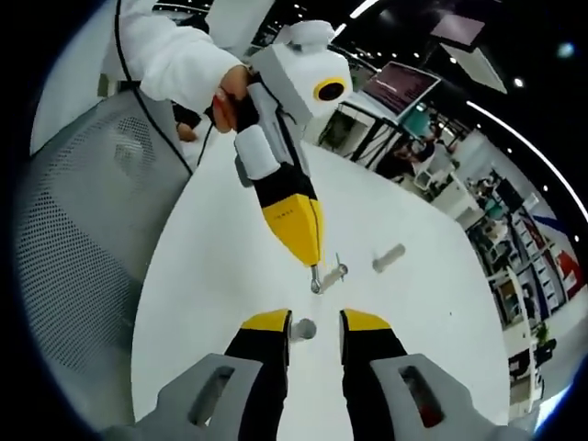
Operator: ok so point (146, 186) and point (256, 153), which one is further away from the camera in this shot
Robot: point (146, 186)
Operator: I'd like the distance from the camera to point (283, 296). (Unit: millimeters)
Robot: approx. 228 mm
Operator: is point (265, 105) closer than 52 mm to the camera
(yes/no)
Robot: no
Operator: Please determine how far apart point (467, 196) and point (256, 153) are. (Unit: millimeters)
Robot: approx. 3629 mm
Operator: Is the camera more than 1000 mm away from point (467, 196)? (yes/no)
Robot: yes
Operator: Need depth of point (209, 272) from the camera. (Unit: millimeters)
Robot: approx. 205 mm
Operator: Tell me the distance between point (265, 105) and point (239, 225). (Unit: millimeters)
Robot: approx. 187 mm
